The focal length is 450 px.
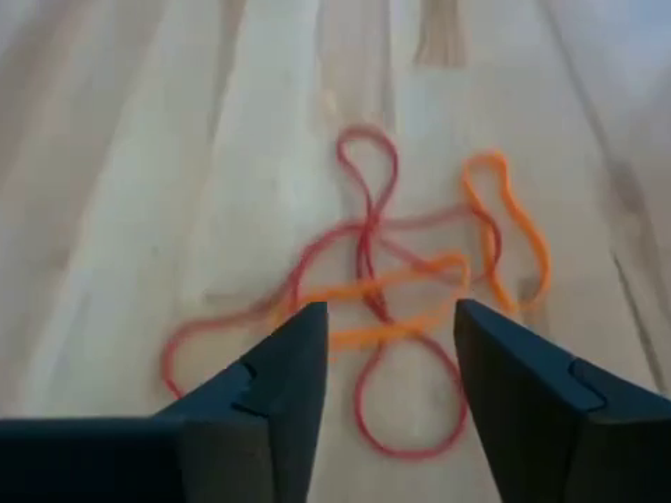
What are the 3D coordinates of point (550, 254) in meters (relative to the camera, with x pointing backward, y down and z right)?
(-0.182, 0.001, 0.088)

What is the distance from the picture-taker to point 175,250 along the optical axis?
7.36 inches

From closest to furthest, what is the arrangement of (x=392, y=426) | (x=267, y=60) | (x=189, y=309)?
(x=392, y=426) < (x=189, y=309) < (x=267, y=60)

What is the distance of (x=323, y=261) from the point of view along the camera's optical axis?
0.600 feet

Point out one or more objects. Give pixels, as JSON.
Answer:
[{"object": "bands", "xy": [375, 308]}]

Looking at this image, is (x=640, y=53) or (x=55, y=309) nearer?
(x=55, y=309)

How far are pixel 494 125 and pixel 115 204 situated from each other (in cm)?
17.8

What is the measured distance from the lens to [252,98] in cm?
23.2

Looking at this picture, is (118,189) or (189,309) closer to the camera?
(189,309)

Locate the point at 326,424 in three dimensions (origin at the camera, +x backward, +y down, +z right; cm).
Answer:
(-15.2, 5.7, -0.3)

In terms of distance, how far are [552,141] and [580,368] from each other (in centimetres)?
17.3

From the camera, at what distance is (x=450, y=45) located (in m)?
0.252

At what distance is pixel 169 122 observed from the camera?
0.224 meters

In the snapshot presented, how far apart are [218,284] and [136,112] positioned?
0.108 meters

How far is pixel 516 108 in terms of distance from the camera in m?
0.226

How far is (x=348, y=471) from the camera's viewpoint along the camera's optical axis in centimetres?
14.4

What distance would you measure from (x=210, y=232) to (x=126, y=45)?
138mm

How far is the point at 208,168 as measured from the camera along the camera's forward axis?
20.8 centimetres
